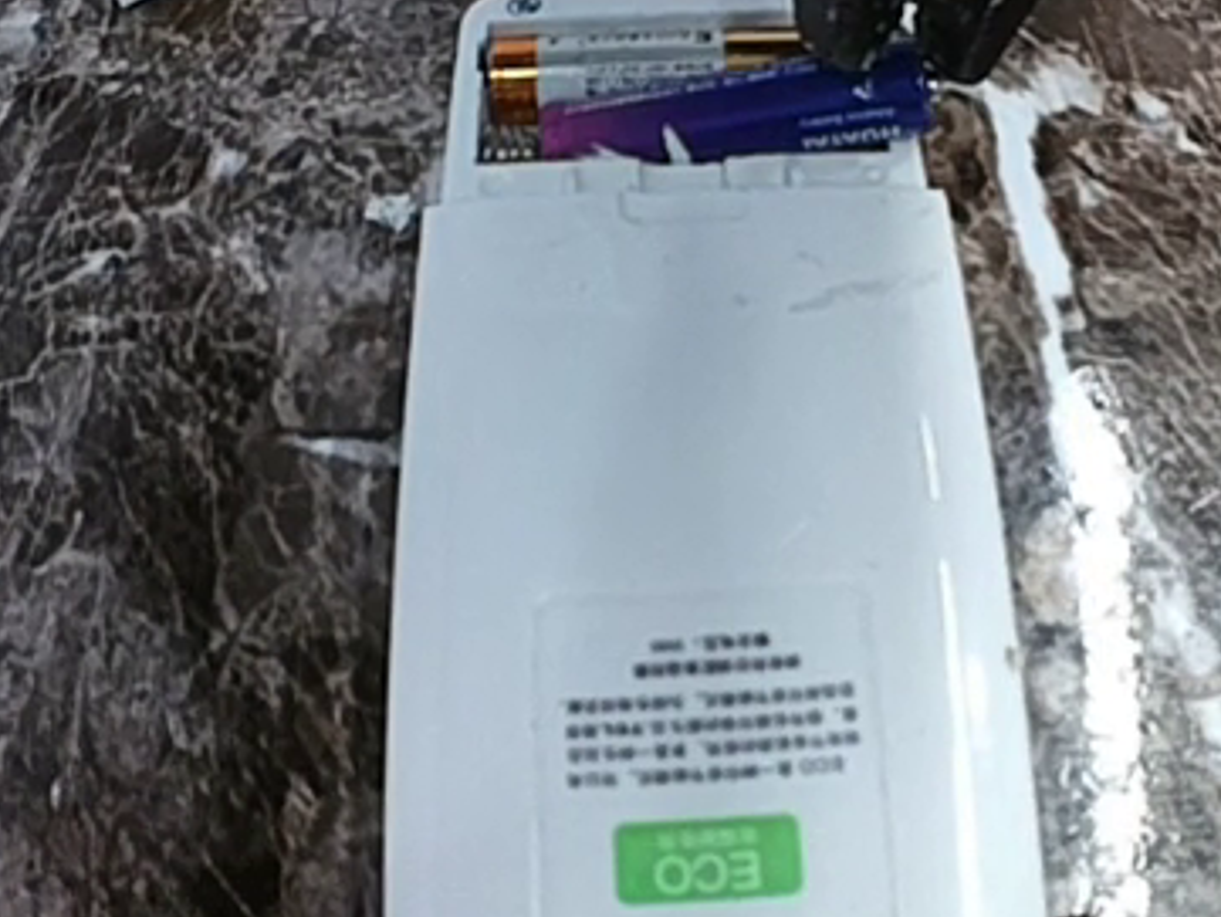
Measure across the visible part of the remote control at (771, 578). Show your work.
Real size ≈ 5.3 cm
Edges: (394, 578), (1009, 578)
Apparent size = 1009 - 394 = 615 px
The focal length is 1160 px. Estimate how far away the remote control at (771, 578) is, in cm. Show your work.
Distance from the camera = focal length * real size / apparent size = 1160 * 5.3 / 615 = 10.0 cm
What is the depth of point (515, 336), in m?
0.108
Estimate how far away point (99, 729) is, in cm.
10.6
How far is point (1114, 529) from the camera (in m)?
0.118
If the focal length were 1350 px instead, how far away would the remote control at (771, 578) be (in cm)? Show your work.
Distance from the camera = focal length * real size / apparent size = 1350 * 5.3 / 615 = 11.6 cm
